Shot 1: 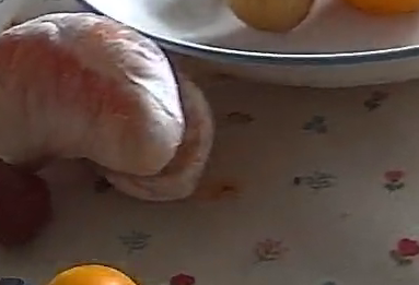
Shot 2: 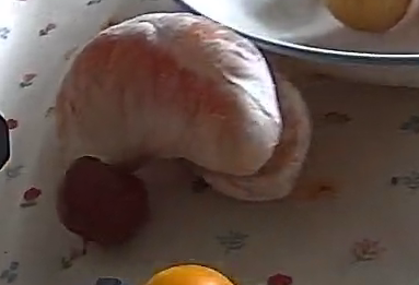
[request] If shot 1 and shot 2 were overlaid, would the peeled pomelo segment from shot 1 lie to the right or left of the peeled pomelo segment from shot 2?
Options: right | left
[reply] left
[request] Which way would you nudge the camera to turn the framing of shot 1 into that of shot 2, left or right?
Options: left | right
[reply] left
